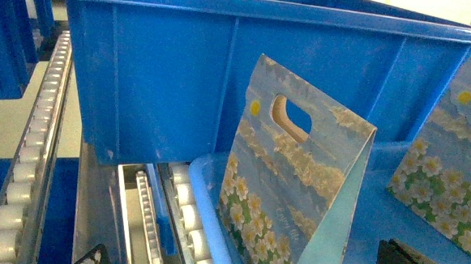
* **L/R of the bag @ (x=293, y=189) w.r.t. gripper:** right
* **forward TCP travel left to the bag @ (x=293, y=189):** 4.2 inches
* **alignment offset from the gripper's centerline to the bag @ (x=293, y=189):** right by 1.5 inches / down by 1.7 inches
